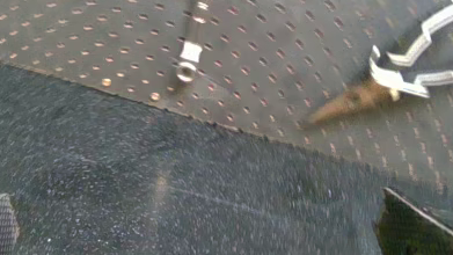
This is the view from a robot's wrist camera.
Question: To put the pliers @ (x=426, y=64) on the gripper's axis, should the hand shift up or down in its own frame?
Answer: down

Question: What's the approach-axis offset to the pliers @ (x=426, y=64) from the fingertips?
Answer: 23.4 cm

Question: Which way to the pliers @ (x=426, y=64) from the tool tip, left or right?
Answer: right

